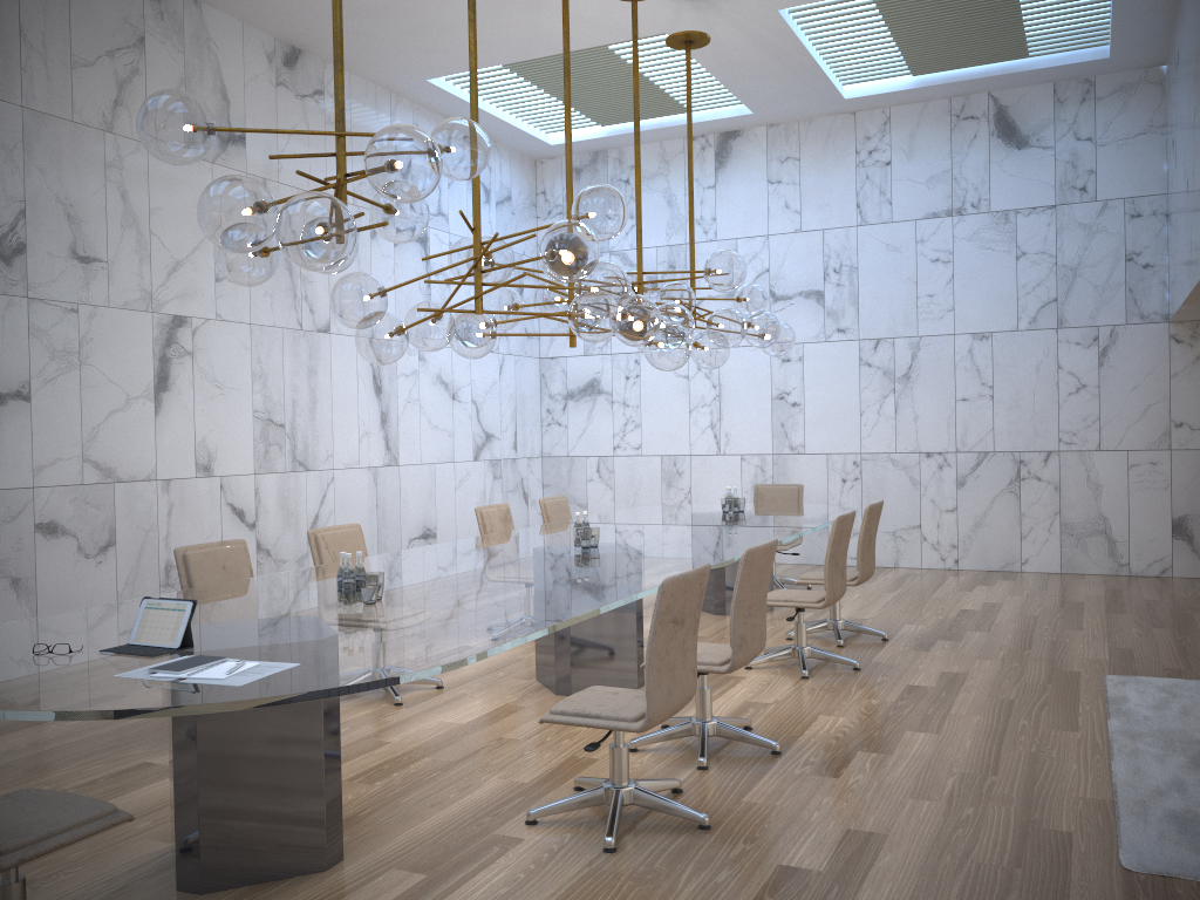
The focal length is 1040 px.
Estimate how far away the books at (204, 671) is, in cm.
312.8
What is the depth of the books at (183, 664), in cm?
318.0
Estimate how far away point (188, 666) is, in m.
3.18
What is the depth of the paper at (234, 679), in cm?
309.4
